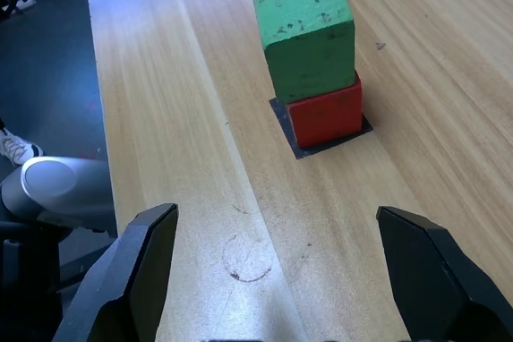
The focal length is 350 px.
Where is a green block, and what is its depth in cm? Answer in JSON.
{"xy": [305, 23], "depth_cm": 14.8}
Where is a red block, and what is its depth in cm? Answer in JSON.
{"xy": [326, 117], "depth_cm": 19.1}
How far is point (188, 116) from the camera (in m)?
0.251
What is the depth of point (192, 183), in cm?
22.3
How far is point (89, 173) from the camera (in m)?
0.451
